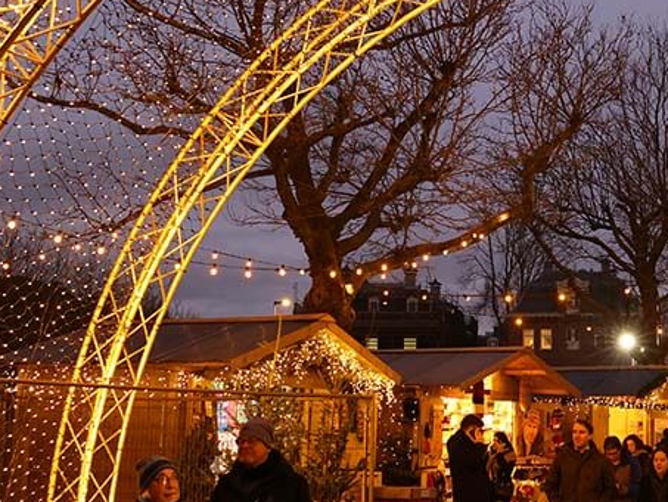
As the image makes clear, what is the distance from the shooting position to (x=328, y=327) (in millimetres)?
18527

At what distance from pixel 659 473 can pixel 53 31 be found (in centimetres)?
684

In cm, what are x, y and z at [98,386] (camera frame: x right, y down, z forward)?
(-174, 101, 924)

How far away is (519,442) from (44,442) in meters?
9.57

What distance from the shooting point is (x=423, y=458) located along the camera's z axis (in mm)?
20843

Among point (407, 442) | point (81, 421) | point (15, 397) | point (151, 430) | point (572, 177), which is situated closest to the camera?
point (15, 397)

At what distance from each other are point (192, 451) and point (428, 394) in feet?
33.2

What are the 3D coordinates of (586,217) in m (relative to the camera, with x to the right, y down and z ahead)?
(7.02, -0.92, 32.33)

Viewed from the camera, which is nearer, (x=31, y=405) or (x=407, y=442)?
(x=31, y=405)

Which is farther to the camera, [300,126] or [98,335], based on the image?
[300,126]

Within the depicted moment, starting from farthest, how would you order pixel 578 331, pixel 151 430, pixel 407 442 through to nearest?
pixel 578 331
pixel 407 442
pixel 151 430

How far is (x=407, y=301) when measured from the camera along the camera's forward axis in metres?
68.6

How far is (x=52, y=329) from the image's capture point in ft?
52.7

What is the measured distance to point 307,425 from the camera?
12185 millimetres

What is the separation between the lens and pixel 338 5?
1560 centimetres

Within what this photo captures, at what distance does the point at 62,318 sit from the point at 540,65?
10.5 meters

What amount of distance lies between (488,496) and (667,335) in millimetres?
20886

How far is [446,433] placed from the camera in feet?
71.6

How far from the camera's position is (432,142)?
68.6ft

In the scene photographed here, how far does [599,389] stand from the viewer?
2776cm

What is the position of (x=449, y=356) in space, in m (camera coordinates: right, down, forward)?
(2.32, 2.11, 23.63)

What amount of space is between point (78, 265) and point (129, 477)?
476 cm

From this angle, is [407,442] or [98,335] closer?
[98,335]
